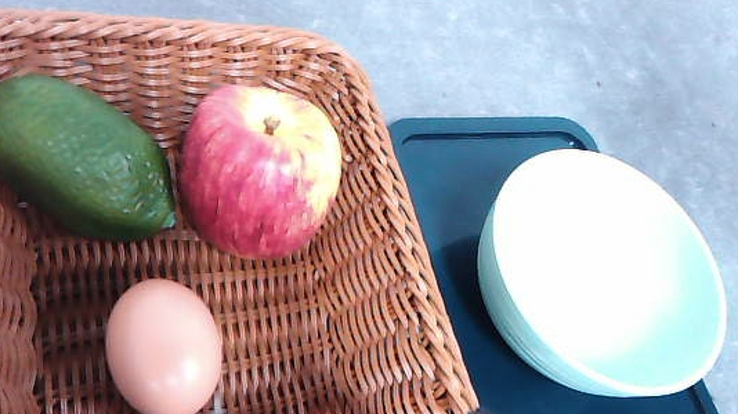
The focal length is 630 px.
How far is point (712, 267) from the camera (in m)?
0.350
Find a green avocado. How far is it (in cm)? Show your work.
Location: (67, 149)
Opposite edges: (46, 212), (115, 109)
Size in the image = sqrt((115 - 46)^2 + (212 - 109)^2) = 124 px
Actual size ≈ 5.2 cm
Distance = focal length * actual size / size in the image = 630 * 5.2 / 124 = 26.4 cm
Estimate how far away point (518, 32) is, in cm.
48.1
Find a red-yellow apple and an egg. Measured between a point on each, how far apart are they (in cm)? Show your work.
Red-yellow apple: at (260, 173), depth ≈ 25.5 cm
Egg: at (162, 334), depth ≈ 24.4 cm
Offset in the image plane ≈ 7.4 cm
Depth offset = 25.5 - 24.4 = 1.1 cm
Total distance = sqrt(offset in the image plane^2 + depth offset^2) = sqrt(7.4^2 + 1.1^2) = 7.5 cm
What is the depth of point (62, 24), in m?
0.272
